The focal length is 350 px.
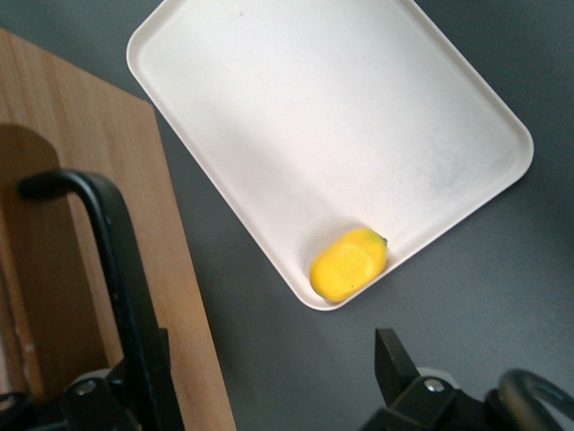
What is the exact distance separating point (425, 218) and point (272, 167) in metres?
0.165

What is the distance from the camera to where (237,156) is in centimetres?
37.9

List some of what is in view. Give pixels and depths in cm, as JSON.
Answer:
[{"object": "handle", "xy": [121, 269], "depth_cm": 10.7}]

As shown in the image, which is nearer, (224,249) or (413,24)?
(413,24)

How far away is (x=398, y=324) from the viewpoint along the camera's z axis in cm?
35.1

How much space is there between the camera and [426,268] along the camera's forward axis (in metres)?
0.342

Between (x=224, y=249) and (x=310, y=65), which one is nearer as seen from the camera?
(x=310, y=65)

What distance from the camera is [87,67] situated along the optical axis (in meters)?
0.422

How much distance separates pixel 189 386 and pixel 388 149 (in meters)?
0.269

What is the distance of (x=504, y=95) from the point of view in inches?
12.48

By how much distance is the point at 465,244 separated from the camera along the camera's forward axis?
33.2 cm

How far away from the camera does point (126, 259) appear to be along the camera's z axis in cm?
11.1

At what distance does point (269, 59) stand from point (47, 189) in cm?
29.8

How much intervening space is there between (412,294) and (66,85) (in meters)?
0.326

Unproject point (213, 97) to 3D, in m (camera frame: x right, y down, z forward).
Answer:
(-0.087, -0.131, 0.382)

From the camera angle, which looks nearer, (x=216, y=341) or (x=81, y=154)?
(x=81, y=154)

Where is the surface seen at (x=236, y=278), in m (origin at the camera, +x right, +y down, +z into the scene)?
(-0.062, 0.071, 0.390)

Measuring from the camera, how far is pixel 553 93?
0.308m
